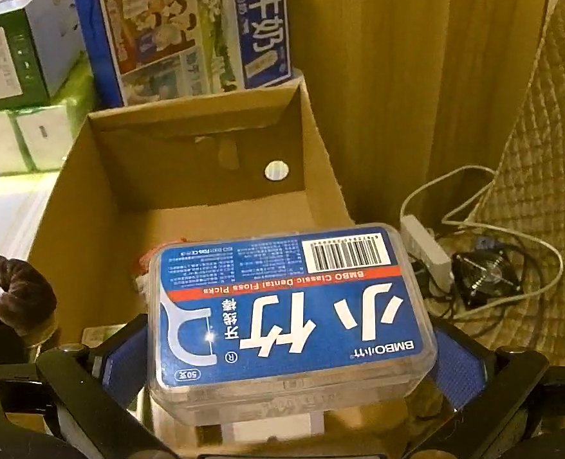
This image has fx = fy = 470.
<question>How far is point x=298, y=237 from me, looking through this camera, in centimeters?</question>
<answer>14.5 centimeters or so.</answer>
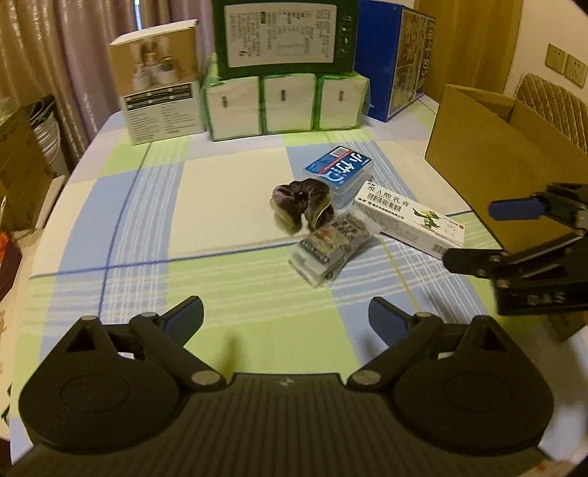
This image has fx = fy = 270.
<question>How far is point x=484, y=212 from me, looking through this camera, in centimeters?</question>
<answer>28.9 centimeters or so.</answer>
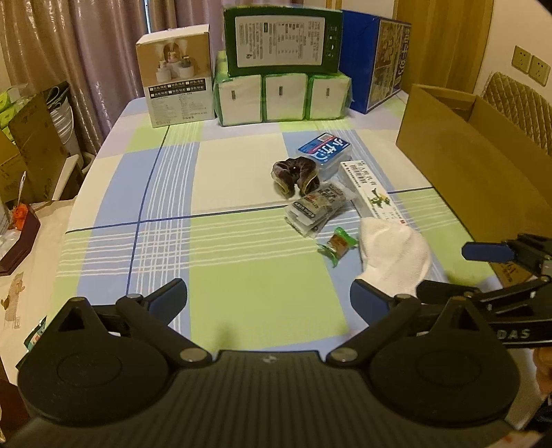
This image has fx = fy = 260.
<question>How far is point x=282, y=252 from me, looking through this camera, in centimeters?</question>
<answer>28.7 centimeters or so.</answer>
